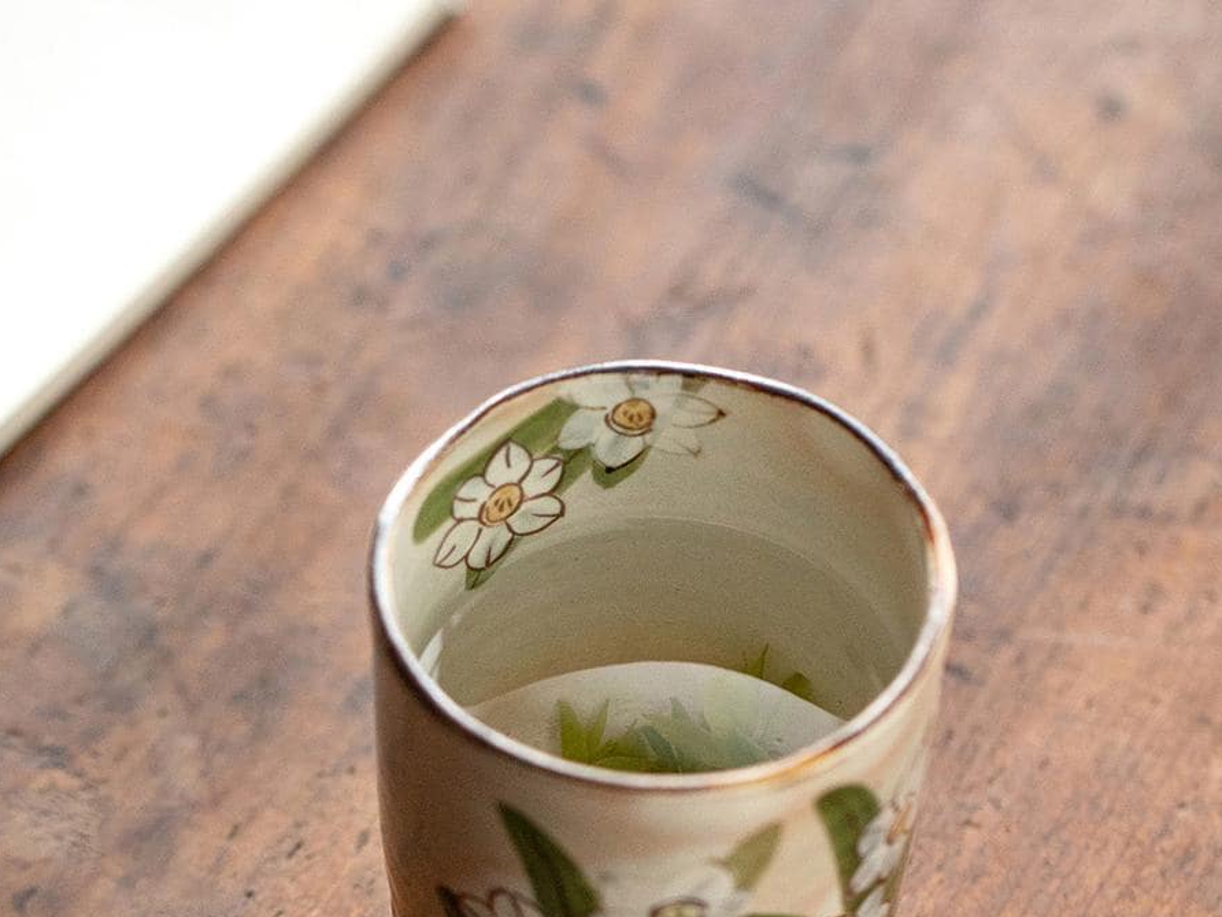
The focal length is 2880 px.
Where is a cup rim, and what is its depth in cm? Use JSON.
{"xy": [673, 781], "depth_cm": 34.9}
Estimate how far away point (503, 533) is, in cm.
40.7
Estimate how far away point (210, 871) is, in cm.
45.2
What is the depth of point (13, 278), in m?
0.517
